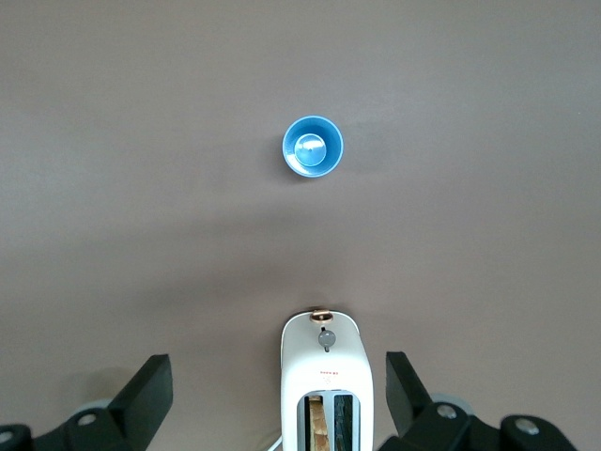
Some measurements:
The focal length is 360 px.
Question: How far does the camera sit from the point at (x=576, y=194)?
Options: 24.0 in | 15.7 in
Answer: 24.0 in

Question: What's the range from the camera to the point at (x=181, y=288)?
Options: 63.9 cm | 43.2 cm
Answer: 63.9 cm

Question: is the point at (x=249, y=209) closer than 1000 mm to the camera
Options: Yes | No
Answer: Yes

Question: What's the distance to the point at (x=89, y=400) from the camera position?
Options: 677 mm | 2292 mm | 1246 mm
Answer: 677 mm

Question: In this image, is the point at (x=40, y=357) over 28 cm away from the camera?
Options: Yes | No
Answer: Yes

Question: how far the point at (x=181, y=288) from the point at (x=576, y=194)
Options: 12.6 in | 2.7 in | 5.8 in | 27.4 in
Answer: 27.4 in

